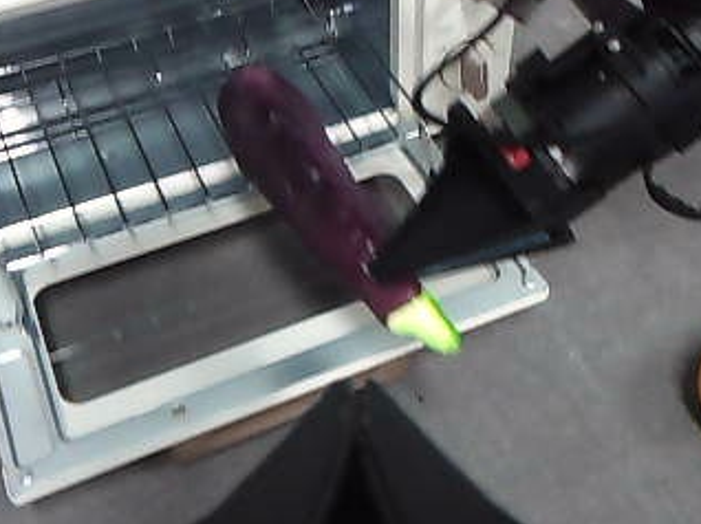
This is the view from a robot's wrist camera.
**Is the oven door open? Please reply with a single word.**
Yes

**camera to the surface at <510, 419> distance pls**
Around 543 mm.

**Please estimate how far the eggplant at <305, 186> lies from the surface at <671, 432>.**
The distance is about 233 mm.

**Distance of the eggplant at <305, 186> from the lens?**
The depth is 505 mm.

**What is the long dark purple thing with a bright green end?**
It is an eggplant, possibly a toy one.

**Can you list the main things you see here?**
Eggplant, toaster oven, wire rack, black robot grippers

